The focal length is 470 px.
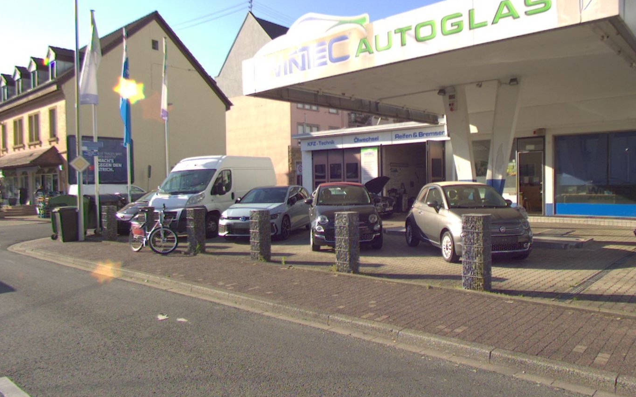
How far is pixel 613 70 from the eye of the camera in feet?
34.4

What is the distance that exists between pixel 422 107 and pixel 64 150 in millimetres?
22482

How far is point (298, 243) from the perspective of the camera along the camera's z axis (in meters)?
12.0

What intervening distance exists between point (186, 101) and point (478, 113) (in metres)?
23.3

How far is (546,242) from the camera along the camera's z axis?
10117mm

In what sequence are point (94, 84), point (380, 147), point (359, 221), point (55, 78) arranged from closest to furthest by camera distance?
point (359, 221), point (94, 84), point (380, 147), point (55, 78)

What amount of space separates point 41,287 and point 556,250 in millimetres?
9936

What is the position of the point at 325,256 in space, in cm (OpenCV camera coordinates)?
(19, 118, 990)

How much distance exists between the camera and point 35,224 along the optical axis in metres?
25.8

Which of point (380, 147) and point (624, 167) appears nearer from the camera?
point (624, 167)

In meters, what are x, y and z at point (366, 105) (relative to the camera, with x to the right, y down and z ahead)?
(1.52, -2.78, 14.24)

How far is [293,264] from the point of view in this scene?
9122mm

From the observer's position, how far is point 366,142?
72.8ft

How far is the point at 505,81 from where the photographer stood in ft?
36.8

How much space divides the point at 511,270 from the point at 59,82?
28.1m

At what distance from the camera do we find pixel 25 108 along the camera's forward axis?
33214 mm

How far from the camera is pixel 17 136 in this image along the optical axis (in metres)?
35.5

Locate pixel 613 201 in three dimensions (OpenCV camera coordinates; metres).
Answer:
(9.94, 0.12, 15.00)

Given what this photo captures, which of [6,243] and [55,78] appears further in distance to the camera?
[55,78]

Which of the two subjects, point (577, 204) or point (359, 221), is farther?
point (577, 204)

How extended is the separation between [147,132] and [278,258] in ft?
82.1

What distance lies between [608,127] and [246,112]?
35255 mm

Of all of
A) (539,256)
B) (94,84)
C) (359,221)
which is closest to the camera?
(359,221)
